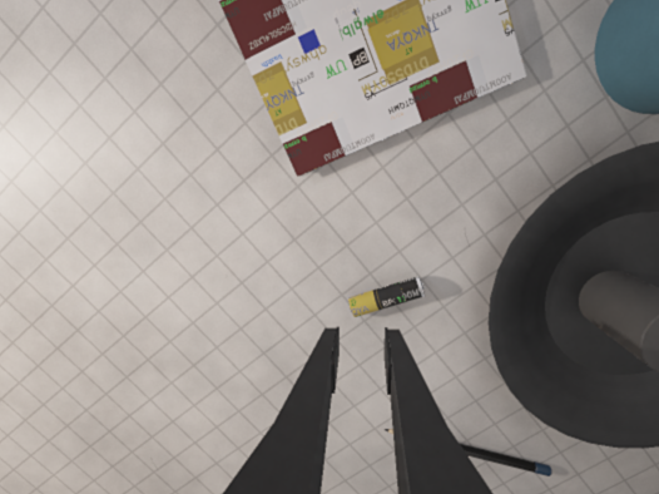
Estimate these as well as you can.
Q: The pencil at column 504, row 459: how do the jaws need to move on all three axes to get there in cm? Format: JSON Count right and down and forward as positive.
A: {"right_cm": 10.8, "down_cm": 14.3, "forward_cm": 6.2}
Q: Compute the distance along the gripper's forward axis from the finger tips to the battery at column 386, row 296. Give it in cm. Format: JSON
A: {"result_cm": 6.8}
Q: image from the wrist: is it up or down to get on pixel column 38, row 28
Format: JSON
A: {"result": "up"}
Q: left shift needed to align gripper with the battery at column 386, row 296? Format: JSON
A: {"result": false}
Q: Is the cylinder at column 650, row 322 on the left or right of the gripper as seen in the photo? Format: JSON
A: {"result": "right"}
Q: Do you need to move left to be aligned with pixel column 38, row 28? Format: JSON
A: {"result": true}
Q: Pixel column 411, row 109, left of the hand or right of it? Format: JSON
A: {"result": "right"}
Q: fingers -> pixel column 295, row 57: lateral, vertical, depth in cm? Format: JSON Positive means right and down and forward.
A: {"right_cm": -4.0, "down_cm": -13.3, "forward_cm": 8.5}
